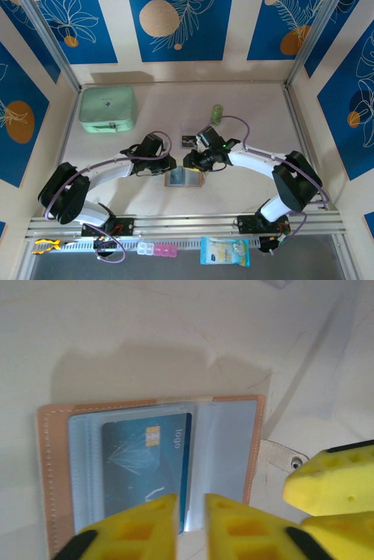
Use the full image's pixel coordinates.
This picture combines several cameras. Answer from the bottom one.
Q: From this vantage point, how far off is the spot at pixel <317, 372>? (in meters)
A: Approx. 0.250m
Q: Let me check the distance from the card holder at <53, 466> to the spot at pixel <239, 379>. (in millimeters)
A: Approx. 132mm
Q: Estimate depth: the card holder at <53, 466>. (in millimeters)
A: Approx. 101mm
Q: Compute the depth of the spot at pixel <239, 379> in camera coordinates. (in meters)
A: Approx. 0.173m
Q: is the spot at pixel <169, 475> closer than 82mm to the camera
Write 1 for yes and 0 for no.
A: 0
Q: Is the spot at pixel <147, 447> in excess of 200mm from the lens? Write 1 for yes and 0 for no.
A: 0
